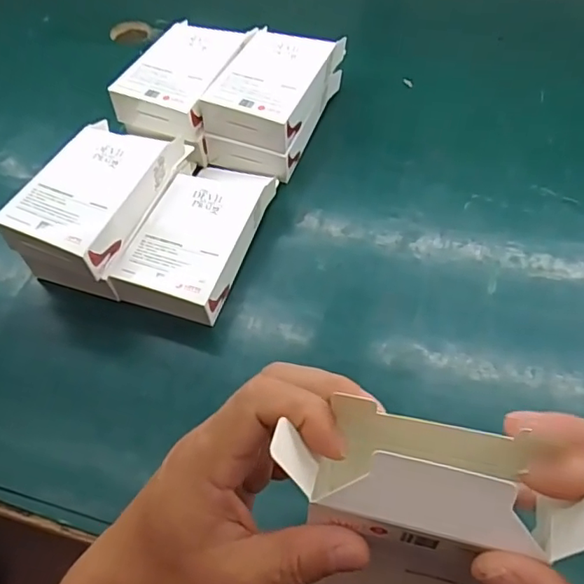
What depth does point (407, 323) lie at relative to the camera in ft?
1.596

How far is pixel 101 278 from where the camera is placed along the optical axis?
18.90 inches

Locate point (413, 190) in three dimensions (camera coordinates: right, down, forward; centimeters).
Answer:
(12.9, -10.7, 57.7)

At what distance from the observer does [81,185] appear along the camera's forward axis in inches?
19.28

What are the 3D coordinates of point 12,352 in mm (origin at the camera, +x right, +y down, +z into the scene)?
(-252, 54, 489)

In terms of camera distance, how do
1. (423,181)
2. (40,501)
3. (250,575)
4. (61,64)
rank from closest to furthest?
(250,575) → (40,501) → (423,181) → (61,64)

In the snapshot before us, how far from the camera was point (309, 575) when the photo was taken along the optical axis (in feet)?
0.732

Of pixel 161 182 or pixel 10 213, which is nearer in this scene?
pixel 10 213

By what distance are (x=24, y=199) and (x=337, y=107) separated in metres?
0.372

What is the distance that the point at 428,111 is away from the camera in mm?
641

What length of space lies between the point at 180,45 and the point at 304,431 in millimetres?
515

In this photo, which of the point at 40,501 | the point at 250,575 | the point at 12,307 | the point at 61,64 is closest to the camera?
the point at 250,575

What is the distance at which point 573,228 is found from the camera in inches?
21.25

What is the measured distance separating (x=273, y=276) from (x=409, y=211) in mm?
161

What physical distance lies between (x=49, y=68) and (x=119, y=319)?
0.419 metres

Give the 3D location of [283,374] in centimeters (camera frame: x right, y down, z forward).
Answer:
(-0.4, 3.7, 24.7)

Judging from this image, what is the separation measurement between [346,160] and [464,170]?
5.04 inches

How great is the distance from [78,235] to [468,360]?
34.7 centimetres

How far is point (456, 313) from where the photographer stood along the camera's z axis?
0.491m

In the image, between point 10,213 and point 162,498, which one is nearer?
point 162,498

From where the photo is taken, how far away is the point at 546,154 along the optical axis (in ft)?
1.947

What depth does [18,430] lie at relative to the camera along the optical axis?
44.7 centimetres

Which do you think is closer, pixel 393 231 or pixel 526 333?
pixel 526 333
